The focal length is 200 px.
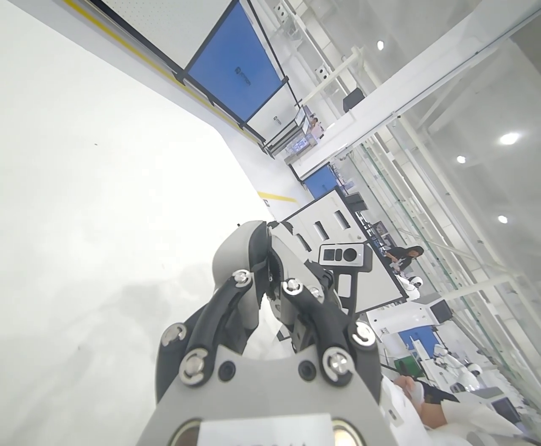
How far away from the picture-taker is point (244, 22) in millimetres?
1740

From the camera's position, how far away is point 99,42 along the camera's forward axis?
3.962 ft

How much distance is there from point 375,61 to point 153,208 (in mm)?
5712

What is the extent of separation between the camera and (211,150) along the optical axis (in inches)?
20.00

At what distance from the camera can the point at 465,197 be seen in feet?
12.769

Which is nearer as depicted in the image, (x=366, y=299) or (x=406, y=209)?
(x=366, y=299)

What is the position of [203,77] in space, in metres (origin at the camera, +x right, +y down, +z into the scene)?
(-0.707, -1.697, 2.031)

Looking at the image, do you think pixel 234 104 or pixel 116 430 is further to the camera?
pixel 234 104

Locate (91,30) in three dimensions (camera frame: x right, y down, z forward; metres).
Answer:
(-1.170, -1.350, 1.195)

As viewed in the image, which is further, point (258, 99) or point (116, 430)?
point (258, 99)

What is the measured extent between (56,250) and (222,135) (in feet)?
7.699

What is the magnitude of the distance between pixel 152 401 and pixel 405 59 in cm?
534.0

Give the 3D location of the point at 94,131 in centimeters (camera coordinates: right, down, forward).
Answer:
(-23.1, -13.6, 24.8)

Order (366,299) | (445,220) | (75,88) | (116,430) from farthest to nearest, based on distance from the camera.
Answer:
(445,220) → (366,299) → (75,88) → (116,430)

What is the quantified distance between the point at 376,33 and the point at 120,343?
589.2 cm

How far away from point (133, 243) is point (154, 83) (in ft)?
6.457

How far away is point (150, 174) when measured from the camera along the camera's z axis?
29.2 cm

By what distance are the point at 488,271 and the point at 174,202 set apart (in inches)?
237.25

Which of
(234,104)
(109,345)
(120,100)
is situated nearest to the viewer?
(109,345)

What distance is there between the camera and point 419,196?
15.167ft

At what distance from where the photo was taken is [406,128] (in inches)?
156.08

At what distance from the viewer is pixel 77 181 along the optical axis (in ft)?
0.660

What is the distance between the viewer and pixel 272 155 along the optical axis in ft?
11.886
